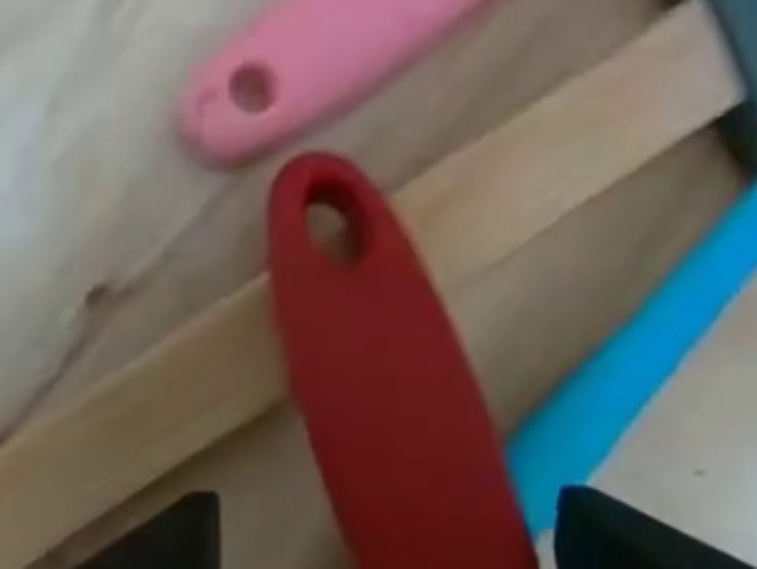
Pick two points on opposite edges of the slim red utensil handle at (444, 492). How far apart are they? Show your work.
True size ~ 2.2 cm
Endpoints: (341, 530), (502, 472)
Apparent size = sqrt((502 - 341)**2 + (530 - 472)**2) = 171 px
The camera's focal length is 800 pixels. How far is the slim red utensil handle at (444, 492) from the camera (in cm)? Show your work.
Depth = focal length * true size / apparent size = 800 * 2.2 / 171 = 10.3 cm
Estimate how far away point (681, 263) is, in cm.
13.4
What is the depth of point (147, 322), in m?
0.117
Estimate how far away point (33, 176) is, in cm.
11.0
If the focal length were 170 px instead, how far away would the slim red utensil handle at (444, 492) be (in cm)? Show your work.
Depth = focal length * true size / apparent size = 170 * 2.2 / 171 = 2.2 cm
